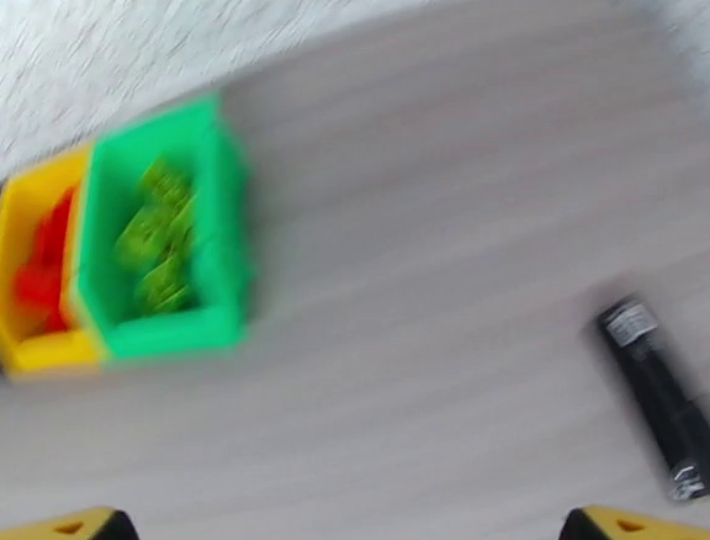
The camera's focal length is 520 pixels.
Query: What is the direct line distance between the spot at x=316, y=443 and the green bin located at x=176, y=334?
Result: 12.5 cm
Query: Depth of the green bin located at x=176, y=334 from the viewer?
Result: 35.5 cm
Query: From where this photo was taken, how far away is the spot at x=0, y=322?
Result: 37.4 cm
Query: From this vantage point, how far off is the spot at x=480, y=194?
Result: 37.9 cm
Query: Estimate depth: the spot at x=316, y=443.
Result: 34.6 cm
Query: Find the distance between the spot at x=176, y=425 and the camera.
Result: 37.4 cm
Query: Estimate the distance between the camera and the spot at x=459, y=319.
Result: 35.2 cm
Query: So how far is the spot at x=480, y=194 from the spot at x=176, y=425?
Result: 29.2 cm
